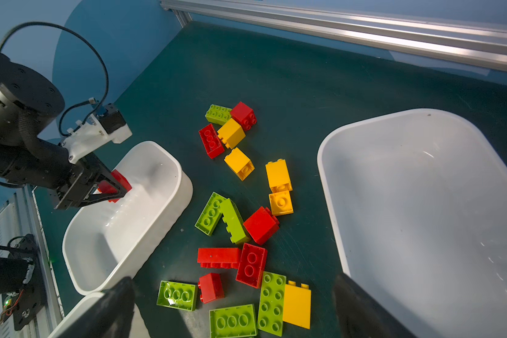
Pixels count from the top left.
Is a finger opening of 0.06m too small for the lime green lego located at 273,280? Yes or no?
No.

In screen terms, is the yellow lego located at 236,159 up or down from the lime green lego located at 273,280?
Up.

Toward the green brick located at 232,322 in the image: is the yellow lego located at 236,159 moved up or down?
Down.

